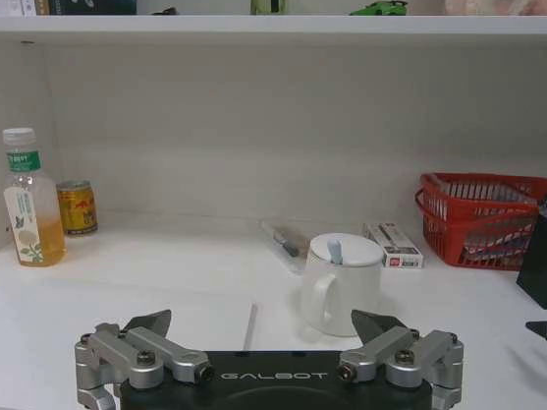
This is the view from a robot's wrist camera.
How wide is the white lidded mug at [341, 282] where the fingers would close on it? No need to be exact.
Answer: roughly 91 millimetres
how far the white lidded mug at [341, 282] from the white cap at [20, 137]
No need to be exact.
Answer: roughly 471 millimetres
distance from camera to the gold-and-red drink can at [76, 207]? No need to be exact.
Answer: roughly 676 millimetres
